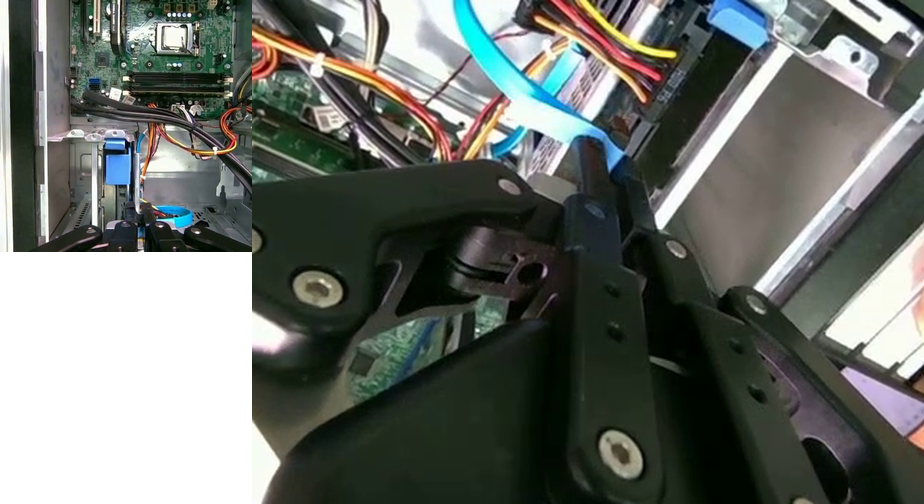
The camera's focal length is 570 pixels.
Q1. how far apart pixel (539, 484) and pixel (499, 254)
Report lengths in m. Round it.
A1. Estimated: 0.05m.

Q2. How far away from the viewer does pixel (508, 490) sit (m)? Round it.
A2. 0.06m from the camera.

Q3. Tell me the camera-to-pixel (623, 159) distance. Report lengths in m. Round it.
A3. Somewhere near 0.16m.

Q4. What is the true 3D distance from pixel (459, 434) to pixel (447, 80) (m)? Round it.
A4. Best guess: 0.28m.

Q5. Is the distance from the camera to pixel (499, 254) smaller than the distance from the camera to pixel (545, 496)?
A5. no

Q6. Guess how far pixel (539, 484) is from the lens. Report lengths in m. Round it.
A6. Roughly 0.07m from the viewpoint.

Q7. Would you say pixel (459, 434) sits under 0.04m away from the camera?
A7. no

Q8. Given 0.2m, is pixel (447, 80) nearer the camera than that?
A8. no

